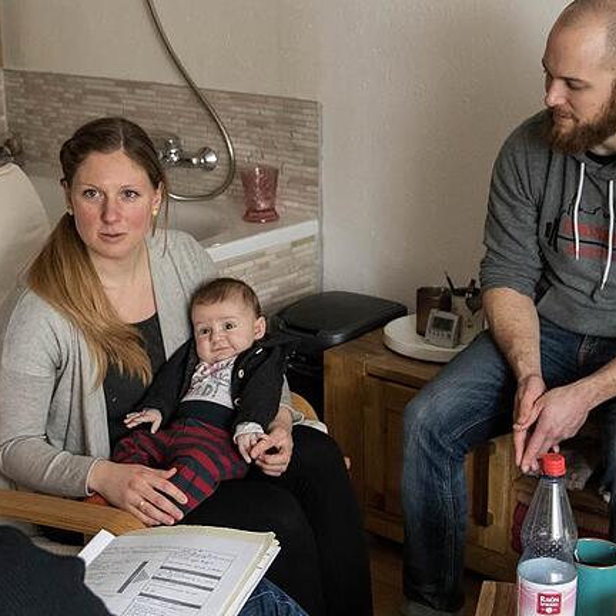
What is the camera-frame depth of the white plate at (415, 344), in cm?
278.1
